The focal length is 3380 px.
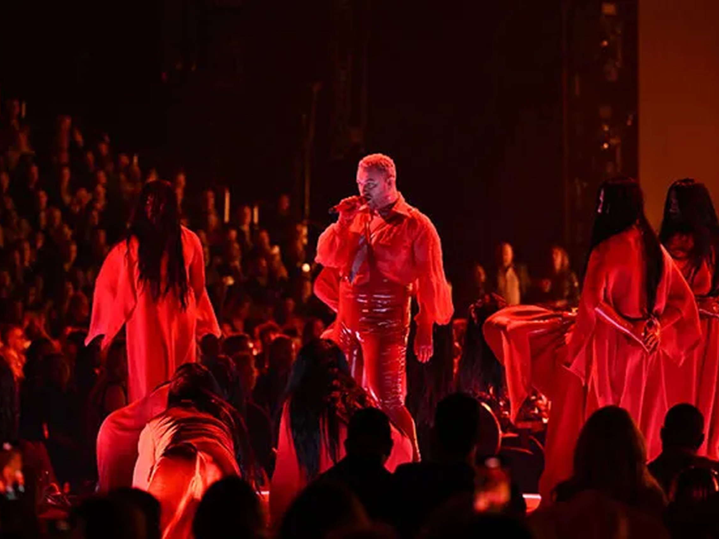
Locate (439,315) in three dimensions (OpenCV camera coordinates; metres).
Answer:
(0.48, 0.27, 20.13)

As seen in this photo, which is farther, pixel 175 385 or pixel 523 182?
pixel 523 182

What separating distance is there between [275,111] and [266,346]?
18.2m

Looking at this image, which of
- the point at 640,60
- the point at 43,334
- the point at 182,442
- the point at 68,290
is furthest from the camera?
the point at 640,60

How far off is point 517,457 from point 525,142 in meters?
21.8

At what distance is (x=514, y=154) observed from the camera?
139 ft

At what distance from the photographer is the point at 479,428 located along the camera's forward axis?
41.3 ft

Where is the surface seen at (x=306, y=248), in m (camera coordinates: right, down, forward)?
(-0.64, -0.25, 40.99)

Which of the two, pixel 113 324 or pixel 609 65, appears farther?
pixel 609 65

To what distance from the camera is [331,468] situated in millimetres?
11991

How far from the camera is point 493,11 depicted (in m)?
42.5

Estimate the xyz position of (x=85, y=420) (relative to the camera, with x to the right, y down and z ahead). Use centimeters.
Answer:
(-171, 95, 2117)

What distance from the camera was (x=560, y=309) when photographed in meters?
20.0

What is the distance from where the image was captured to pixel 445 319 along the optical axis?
2026 cm

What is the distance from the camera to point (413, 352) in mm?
22299

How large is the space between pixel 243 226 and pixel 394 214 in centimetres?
1841

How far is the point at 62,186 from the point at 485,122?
9.30 meters

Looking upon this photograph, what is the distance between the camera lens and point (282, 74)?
144 ft

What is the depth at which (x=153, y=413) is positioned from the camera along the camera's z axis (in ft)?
55.5

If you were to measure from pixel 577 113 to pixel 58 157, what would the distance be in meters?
8.06

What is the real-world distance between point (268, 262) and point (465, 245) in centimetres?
598

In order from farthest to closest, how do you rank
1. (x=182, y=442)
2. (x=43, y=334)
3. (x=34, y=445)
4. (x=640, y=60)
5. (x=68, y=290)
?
(x=640, y=60)
(x=68, y=290)
(x=43, y=334)
(x=34, y=445)
(x=182, y=442)
